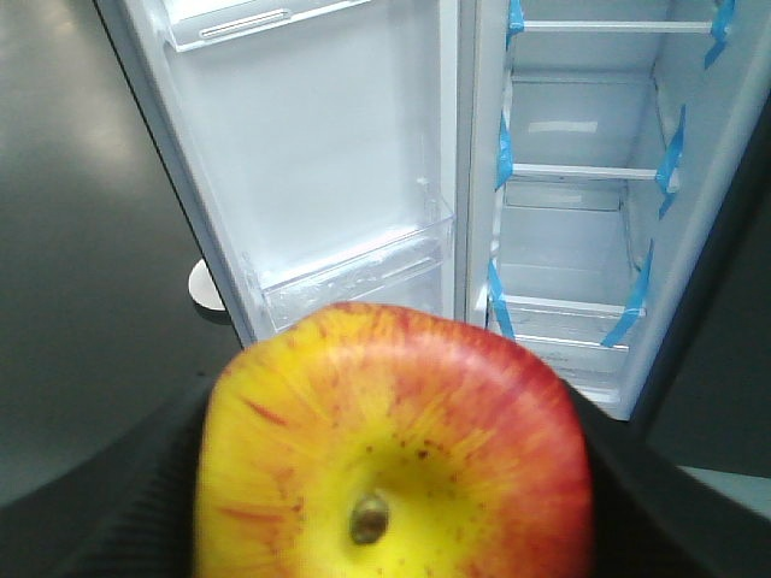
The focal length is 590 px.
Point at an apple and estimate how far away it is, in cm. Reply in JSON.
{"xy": [392, 447], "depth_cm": 8.8}
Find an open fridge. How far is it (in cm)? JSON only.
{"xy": [578, 230], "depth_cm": 142.2}
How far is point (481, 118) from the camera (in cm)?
84.2
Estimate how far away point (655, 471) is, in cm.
8.2
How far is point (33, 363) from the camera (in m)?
1.663
